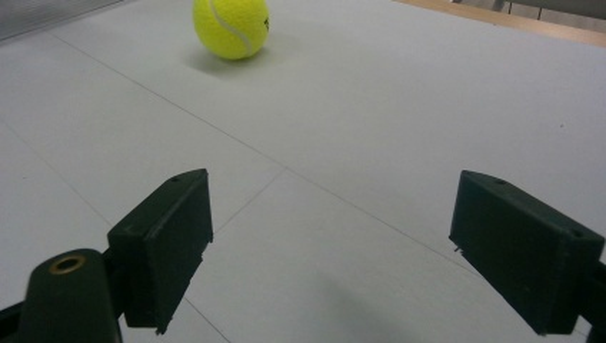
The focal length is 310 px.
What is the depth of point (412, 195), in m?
0.183
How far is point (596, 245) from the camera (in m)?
0.062
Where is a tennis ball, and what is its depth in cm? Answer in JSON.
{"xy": [230, 20], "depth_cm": 24.9}
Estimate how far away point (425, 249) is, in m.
0.160
